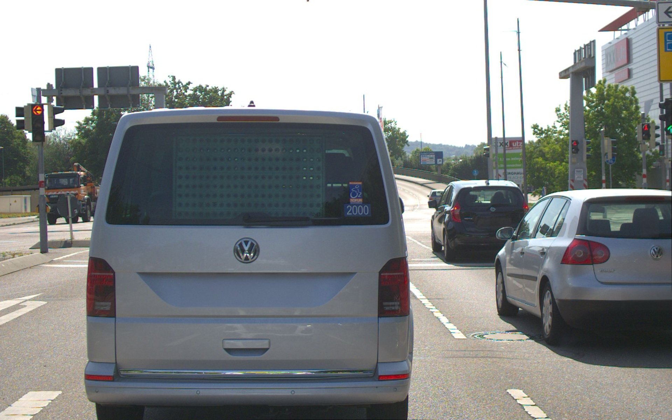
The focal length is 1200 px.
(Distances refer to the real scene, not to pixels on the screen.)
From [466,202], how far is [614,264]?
1178 centimetres

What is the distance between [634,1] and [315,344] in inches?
843

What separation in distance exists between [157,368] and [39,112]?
20463 millimetres

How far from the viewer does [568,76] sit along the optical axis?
5023 centimetres

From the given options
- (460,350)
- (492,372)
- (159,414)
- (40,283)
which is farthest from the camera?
(40,283)

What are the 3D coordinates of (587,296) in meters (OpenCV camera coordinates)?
(2.21, 0.79, 10.43)

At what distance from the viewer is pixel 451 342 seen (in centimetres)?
1149

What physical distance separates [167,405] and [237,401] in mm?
365

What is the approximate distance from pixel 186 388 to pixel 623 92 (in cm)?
6947

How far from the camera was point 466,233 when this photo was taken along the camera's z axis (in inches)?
857

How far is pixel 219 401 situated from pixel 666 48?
21.2 m

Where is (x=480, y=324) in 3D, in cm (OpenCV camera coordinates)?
(160, 129, 1310)

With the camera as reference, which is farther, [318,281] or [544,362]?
[544,362]

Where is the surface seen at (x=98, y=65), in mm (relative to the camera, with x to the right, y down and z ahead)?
(-10307, -6097, 52429)

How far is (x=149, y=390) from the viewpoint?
6224 millimetres

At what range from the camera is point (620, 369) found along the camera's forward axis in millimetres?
9966

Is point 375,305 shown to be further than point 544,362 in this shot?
No

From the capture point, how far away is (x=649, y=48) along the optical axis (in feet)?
84.1

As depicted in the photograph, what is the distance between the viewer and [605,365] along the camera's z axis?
1006 centimetres

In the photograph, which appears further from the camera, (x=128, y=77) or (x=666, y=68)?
(x=128, y=77)

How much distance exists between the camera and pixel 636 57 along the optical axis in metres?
26.0

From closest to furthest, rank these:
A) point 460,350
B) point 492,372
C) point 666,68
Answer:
1. point 492,372
2. point 460,350
3. point 666,68

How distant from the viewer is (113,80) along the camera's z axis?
171 feet
